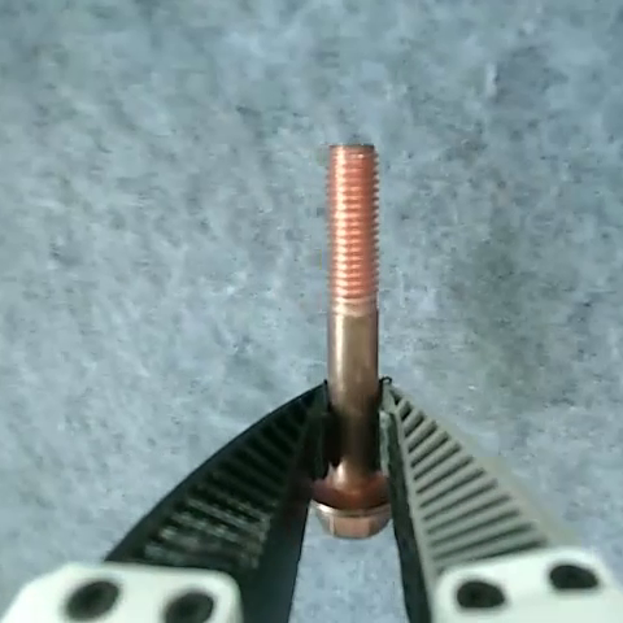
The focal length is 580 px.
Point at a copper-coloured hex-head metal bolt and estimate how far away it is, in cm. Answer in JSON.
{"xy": [352, 506], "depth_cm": 12.0}
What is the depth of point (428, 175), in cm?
13.0
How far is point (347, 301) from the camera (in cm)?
10.7
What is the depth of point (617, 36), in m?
0.112
